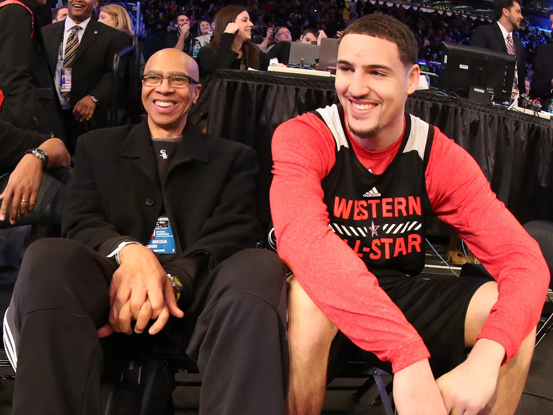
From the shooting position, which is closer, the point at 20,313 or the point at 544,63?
the point at 20,313

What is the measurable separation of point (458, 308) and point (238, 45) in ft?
10.5

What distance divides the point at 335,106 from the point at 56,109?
2.03m

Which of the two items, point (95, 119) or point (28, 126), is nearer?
point (28, 126)

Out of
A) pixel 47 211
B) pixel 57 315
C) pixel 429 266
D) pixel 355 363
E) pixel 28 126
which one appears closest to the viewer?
pixel 57 315

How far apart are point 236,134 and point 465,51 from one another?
5.21ft

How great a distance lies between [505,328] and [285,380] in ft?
1.67

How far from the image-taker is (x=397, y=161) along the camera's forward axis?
5.05 ft

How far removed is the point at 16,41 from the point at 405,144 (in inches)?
86.6

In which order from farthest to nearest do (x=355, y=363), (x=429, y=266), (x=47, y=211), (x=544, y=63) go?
(x=544, y=63)
(x=429, y=266)
(x=47, y=211)
(x=355, y=363)

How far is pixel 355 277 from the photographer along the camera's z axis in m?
1.19

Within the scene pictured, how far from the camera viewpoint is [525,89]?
6.91m

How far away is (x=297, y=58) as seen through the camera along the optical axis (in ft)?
13.1

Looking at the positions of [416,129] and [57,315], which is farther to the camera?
[416,129]

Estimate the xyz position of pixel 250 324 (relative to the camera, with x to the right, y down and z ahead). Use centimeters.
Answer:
(-5, 25, 114)

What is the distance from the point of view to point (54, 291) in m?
1.17

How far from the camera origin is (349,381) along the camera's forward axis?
2.08 meters

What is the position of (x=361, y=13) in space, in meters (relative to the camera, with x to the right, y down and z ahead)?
(1.83, -4.19, 11.59)

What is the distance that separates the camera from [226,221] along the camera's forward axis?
162 centimetres

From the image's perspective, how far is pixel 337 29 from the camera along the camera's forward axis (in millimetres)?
10562

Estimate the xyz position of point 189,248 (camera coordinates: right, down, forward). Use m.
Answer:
(-0.26, 0.12, 1.58)

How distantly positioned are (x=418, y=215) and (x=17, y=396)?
3.59 ft

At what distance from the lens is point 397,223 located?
1.51 m
